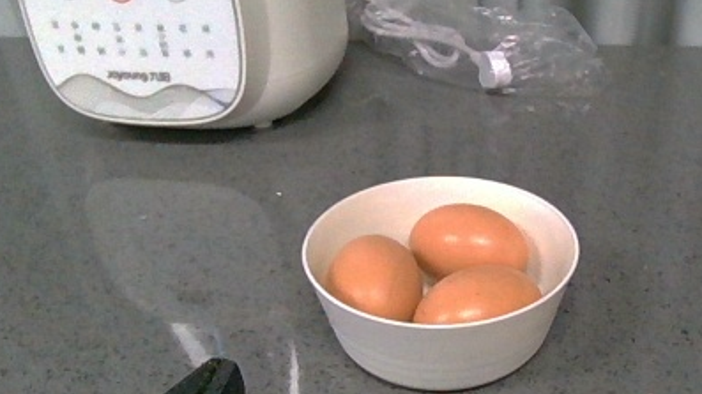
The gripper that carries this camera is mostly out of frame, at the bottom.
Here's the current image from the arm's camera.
The remaining forward travel before the fingers are even with the white bowl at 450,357 is 133 mm.
Only counting the approach direction, the egg at 478,292 is forward of the fingertip plane by 153 mm.
Laterally, the white bowl lies away from the gripper tips by 11 mm left.
